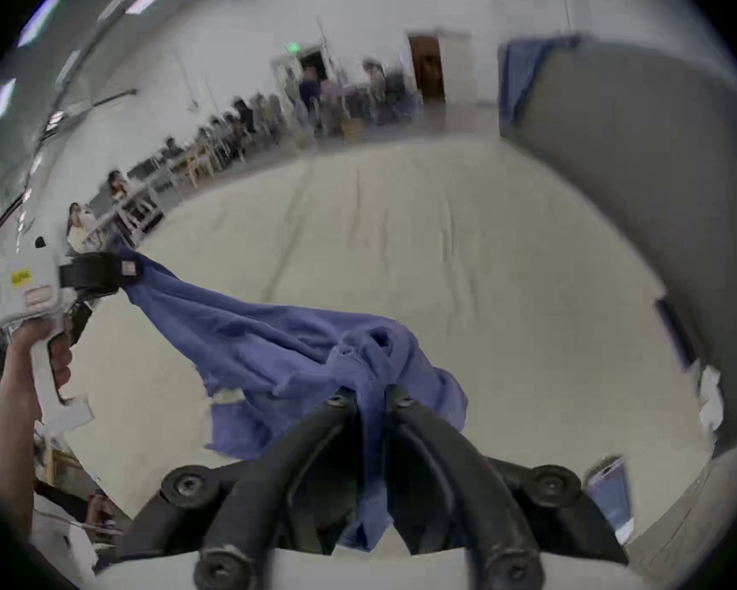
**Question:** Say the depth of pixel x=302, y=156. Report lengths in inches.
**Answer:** 123.1 in.

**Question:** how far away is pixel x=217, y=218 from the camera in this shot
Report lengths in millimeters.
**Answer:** About 820 mm from the camera.

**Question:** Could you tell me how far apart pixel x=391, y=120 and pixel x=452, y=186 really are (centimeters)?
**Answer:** 409.2 cm or so.

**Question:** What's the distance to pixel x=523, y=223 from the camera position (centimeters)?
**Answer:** It's roughly 48.6 cm from the lens.

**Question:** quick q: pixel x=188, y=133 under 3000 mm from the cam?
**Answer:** No

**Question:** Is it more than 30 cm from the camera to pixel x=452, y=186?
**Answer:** Yes

